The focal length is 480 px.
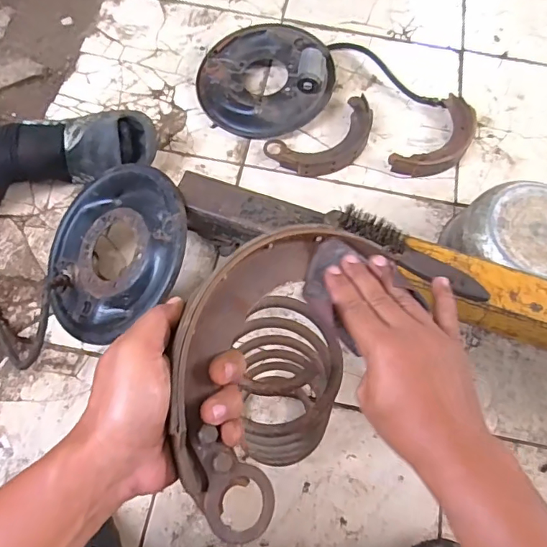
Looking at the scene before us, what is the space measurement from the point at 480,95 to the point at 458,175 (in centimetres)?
20.7

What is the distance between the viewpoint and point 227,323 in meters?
0.325

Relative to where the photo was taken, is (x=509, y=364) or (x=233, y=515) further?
(x=509, y=364)

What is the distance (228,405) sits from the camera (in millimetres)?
294

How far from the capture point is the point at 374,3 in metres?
1.091

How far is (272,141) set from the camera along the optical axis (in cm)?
90.3

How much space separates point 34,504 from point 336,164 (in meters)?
0.759

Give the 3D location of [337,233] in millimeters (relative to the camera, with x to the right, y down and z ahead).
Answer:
(49, -30, 366)

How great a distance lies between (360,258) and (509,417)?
0.523 metres

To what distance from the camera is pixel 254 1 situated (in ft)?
3.541

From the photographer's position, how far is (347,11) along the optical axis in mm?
1077

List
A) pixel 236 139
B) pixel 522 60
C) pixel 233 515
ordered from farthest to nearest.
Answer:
1. pixel 522 60
2. pixel 236 139
3. pixel 233 515

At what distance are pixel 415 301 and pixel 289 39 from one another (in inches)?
30.47

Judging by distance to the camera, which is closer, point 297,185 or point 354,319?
point 354,319

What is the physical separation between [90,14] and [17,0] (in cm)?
17.1

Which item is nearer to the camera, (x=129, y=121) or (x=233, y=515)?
(x=233, y=515)

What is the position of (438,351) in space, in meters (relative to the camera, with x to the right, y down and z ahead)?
(0.105, 0.050, 0.307)

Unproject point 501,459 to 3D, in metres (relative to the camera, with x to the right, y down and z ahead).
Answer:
(0.136, 0.111, 0.287)

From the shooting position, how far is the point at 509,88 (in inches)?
39.35

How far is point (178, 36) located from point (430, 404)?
98.1 centimetres

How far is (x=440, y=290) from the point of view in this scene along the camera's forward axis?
37.1 centimetres

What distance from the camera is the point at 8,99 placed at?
36.96 inches

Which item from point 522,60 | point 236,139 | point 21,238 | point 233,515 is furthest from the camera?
point 522,60
